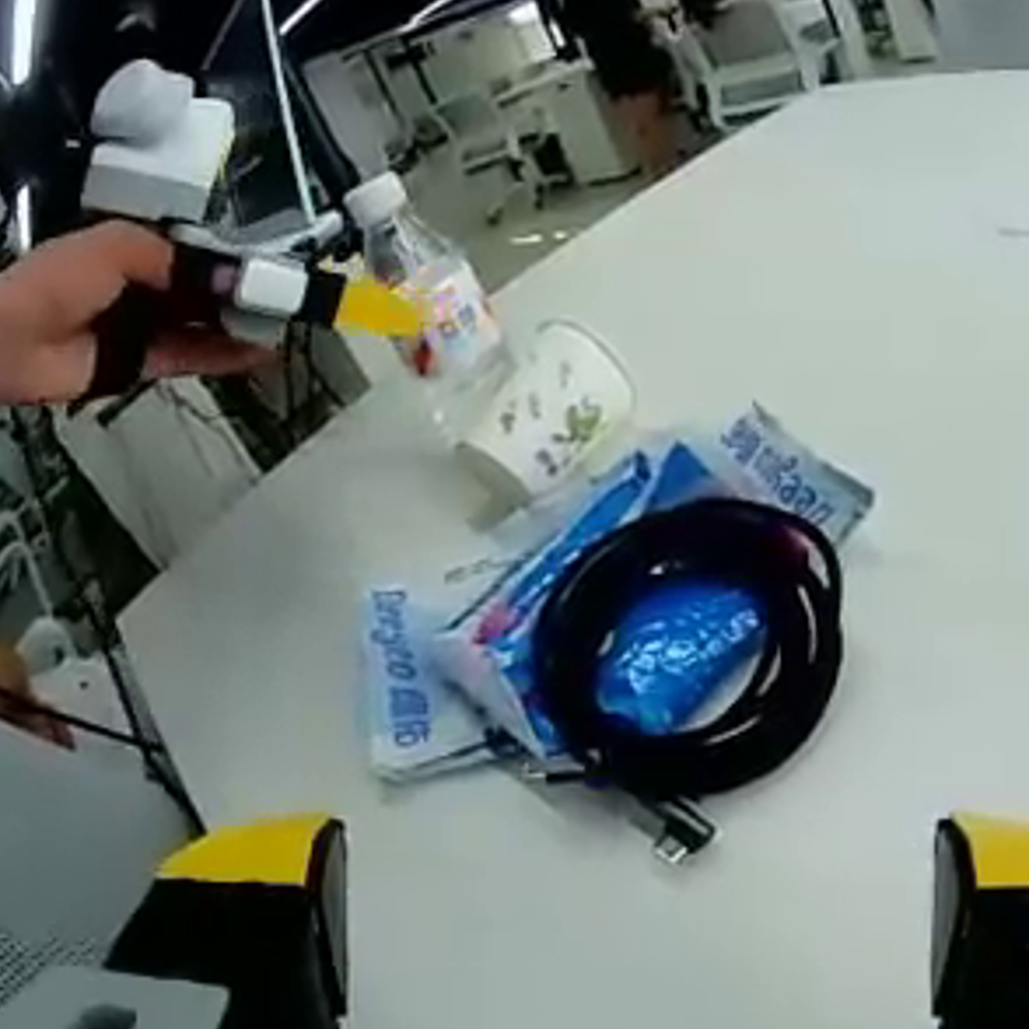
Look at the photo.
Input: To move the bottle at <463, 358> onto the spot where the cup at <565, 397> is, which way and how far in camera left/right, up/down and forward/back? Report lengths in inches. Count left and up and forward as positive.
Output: (-2.3, -1.1, -1.6)
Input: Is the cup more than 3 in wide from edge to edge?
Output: Nope
